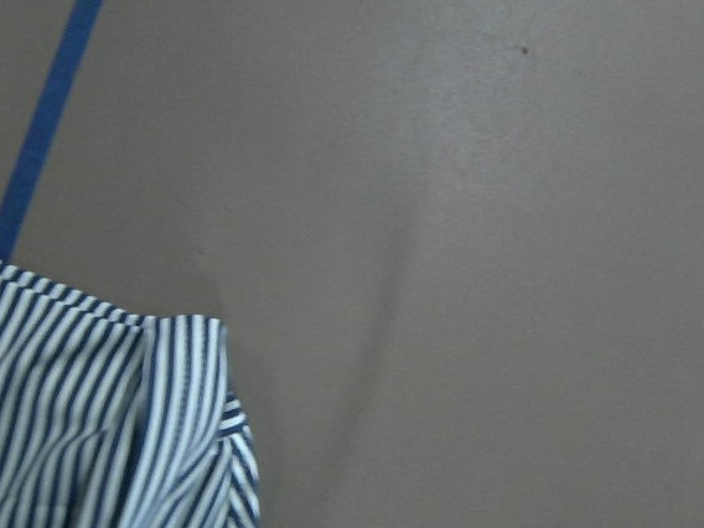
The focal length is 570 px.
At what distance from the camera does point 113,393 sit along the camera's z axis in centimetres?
21.8

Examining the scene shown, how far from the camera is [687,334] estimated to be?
0.28m

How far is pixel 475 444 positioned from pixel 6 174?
22.5 centimetres

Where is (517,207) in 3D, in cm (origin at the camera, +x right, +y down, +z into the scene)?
(7.7, -2.6, 26.7)

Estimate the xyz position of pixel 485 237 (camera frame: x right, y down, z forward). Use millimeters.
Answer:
(61, -12, 263)

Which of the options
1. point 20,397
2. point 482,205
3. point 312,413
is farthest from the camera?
point 482,205

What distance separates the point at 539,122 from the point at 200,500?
8.76 inches

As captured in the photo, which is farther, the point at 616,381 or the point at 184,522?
the point at 616,381

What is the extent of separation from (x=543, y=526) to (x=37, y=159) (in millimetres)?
267

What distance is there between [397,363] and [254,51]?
148mm

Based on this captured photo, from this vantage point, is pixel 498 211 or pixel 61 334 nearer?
pixel 61 334

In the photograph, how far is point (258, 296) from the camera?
240 millimetres

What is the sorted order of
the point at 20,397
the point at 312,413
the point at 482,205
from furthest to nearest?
the point at 482,205 → the point at 312,413 → the point at 20,397

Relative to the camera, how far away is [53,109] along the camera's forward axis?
8.90 inches

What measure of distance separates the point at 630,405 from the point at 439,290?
0.11m

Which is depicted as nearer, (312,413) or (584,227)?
(312,413)

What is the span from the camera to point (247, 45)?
244mm

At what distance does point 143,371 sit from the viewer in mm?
217

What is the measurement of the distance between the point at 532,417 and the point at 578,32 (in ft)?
0.61

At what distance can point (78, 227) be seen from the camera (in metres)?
0.23

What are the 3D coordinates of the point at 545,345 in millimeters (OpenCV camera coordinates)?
(89, 37, 266)

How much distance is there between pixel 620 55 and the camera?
11.18 inches

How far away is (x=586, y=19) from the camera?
281 mm
